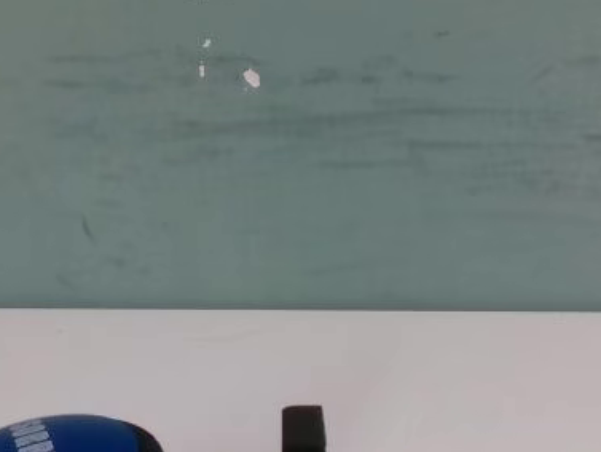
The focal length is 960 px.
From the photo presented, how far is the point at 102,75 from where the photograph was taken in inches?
20.00

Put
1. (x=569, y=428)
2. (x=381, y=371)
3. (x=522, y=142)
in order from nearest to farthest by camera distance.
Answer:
(x=569, y=428)
(x=381, y=371)
(x=522, y=142)

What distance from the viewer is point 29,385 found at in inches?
17.81

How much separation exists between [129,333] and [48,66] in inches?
5.79

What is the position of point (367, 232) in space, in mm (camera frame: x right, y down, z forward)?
(34, 3, 497)

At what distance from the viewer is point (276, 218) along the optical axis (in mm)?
507

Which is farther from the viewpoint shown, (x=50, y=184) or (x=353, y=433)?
(x=50, y=184)

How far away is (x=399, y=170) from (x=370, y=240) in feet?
0.131

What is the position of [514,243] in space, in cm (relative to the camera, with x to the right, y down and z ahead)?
(10.6, 0.9, 48.1)

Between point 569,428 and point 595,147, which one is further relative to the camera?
point 595,147

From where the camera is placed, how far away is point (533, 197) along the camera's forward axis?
47.2 centimetres

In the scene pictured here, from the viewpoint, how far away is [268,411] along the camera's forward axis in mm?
406

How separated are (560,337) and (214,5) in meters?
0.231

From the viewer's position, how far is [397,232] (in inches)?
19.43

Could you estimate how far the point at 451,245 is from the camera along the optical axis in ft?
1.604

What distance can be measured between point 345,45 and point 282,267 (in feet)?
0.395

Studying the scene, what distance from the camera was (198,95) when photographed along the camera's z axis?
0.498m

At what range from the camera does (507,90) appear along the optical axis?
18.12 inches

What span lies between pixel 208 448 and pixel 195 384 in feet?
0.205

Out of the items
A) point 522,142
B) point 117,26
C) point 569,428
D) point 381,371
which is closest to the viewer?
point 569,428

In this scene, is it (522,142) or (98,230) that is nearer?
(522,142)

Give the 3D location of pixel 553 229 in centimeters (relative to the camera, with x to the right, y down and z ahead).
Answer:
(12.3, 0.2, 47.5)

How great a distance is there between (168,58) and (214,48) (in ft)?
0.084
